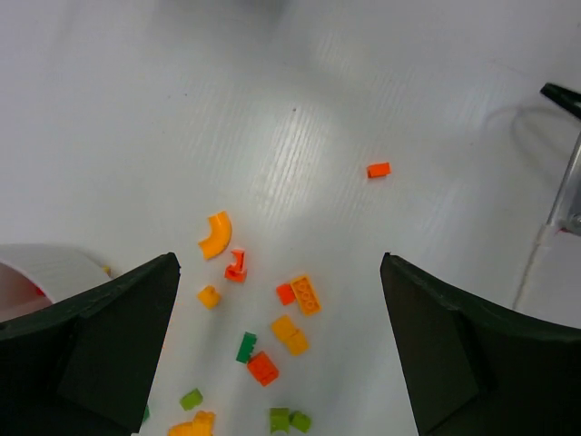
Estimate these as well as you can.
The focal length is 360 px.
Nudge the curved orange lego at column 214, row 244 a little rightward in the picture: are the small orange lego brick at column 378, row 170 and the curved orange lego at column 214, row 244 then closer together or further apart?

Closer together.

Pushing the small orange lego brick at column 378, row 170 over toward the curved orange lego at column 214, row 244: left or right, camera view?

Left.

